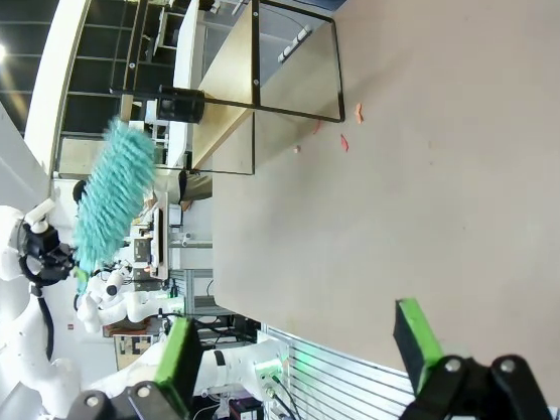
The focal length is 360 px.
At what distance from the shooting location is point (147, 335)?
302.9 cm

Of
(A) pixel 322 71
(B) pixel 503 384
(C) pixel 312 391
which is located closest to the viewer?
(B) pixel 503 384

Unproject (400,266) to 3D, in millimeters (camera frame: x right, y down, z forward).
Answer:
(157, 74, 452)

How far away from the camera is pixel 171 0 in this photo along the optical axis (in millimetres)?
4887

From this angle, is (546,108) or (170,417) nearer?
(170,417)

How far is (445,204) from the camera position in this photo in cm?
38.6

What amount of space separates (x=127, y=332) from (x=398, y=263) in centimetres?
310.3

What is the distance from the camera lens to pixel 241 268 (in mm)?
999

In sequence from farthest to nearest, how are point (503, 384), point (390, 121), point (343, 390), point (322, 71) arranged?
point (343, 390) > point (322, 71) > point (390, 121) > point (503, 384)

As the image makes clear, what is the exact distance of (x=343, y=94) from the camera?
0.575 meters

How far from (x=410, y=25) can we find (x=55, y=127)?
5.923 meters

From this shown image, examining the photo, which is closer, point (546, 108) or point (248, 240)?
point (546, 108)

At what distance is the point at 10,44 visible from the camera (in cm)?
440.3

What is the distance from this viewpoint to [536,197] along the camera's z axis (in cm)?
28.1

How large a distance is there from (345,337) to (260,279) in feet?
1.170

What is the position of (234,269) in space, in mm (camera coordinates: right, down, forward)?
(-134, 174, 1045)

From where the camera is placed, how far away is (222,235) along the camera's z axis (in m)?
1.162

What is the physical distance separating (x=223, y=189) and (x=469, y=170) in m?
0.901

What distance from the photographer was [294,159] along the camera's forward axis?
0.731 metres

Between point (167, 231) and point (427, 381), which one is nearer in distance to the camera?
point (427, 381)

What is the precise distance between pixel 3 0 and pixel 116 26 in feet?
7.731

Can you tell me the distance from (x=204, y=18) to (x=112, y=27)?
4.409 m

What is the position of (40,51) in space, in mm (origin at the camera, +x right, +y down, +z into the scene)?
(-4010, -2618, 4693)
